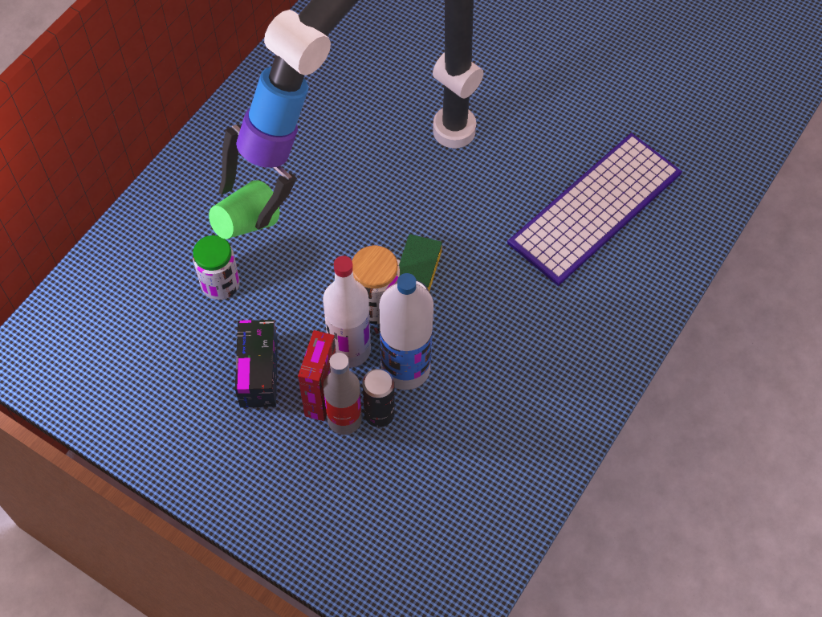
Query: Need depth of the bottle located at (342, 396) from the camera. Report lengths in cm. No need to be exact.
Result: 199
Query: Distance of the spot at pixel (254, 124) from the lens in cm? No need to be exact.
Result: 182
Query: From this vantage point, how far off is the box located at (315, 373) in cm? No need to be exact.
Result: 199
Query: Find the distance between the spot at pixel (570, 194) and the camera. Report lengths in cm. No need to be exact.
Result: 234
